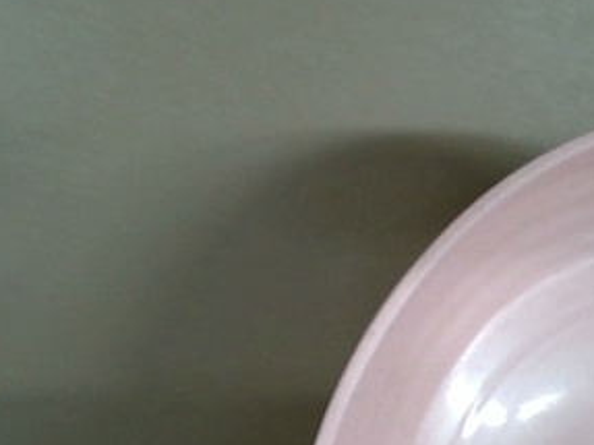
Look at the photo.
### From where this photo was taken, how far away is the spot at pixel 512,245 in millimetres?
161

### how about the spot at pixel 251,119, is it farther than 100 millimeters from the camera
Write 1 for yes and 0 for no.
1

### What's the straight distance from the spot at pixel 40,65 over to the spot at pixel 251,119 in millimetres?
63

### Quick one: depth of the spot at pixel 30,394 in millimetres?
260

### Depth comparison between the spot at pixel 526,433 and the spot at pixel 17,232: which is farther?
spot at pixel 17,232

### From the spot at pixel 512,245, how far is the spot at pixel 30,394 in millimetres?
171

### distance from camera to the spot at pixel 158,280 in millimetres?
257

